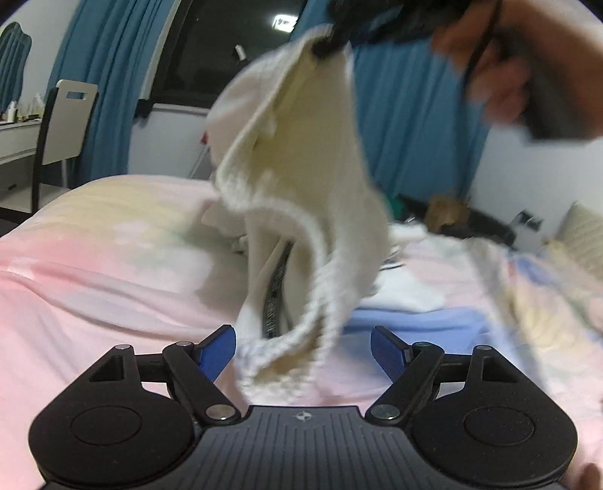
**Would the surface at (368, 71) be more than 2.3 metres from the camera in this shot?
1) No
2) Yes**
1)

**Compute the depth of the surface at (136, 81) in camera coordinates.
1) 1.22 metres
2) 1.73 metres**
1)

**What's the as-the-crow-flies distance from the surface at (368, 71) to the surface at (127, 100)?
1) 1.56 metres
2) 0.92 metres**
1)

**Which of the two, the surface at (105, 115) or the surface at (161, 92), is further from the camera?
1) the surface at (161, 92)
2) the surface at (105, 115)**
1)

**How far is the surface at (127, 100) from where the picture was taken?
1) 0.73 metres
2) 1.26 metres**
2)

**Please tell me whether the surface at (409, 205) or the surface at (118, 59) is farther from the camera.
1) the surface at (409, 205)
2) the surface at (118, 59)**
1)

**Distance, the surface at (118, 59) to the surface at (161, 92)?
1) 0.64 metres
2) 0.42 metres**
2)

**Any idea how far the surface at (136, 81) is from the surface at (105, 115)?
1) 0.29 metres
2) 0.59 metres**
1)

